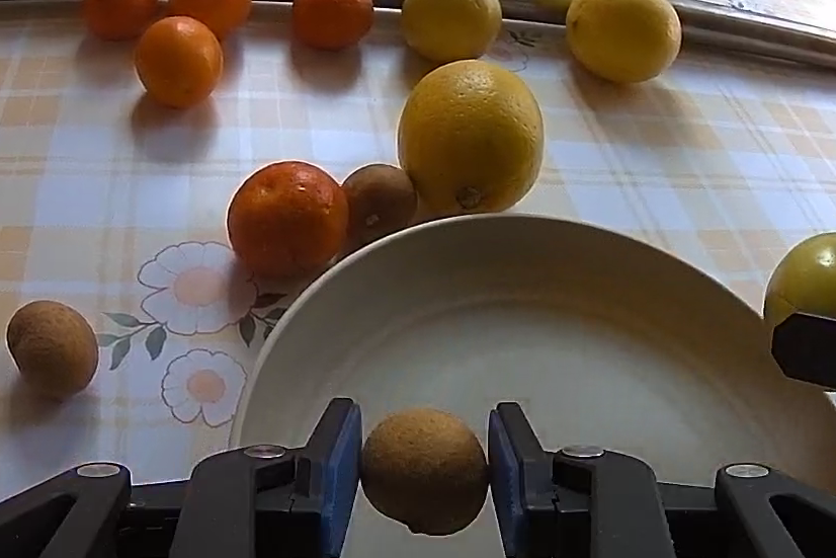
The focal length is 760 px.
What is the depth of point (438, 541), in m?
0.195
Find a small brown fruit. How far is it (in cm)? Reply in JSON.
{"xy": [425, 475], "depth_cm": 13.4}
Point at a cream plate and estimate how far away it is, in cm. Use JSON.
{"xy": [611, 338], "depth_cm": 25.5}
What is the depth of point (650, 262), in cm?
25.7
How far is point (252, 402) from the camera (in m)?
0.186
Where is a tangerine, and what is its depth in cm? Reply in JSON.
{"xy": [290, 210], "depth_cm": 23.2}
